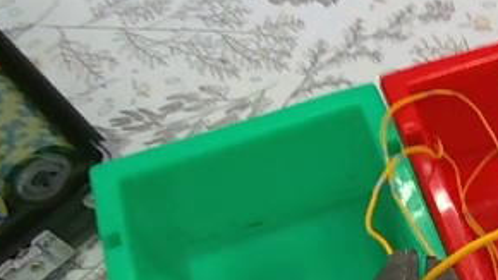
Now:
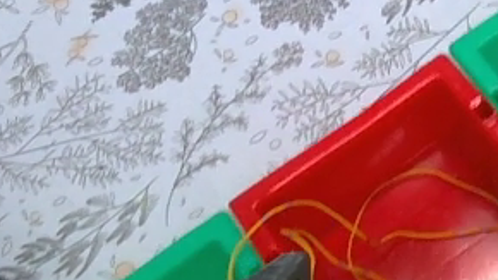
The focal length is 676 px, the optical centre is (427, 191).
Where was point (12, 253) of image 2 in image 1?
[109, 115]
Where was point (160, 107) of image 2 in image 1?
[299, 23]
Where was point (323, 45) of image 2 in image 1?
[475, 10]
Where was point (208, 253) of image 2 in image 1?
[338, 126]
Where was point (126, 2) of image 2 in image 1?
out of view
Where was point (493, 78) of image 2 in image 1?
out of view
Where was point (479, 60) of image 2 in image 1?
out of view
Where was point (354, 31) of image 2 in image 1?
out of view
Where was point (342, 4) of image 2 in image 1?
out of view
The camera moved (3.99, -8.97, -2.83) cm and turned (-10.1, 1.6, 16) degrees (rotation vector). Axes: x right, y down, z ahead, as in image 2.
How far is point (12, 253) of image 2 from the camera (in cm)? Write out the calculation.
Match in image 1: (109, 115)
Lens distortion: too large to triangulate
Estimated depth: about 38.4 cm
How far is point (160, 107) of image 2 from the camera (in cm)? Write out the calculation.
Match in image 1: (299, 23)
Lens distortion: small
Without the rotation = (299, 23) rotated by (10.1, -1.6, -16) degrees = (210, -62)
Disparity in y = -62 - 107 = -169 px
Pixels from centre = -62 - 191 = -253 px
Depth = (focal length * move down - pixels from centre * move ahead) / disparity = (676 * (-8.97) - (-253) * (-2.83)) / (-169) = (-6063.72 - 715.99) / (-169) = -6779.71 / (-169) = 40.1 cm
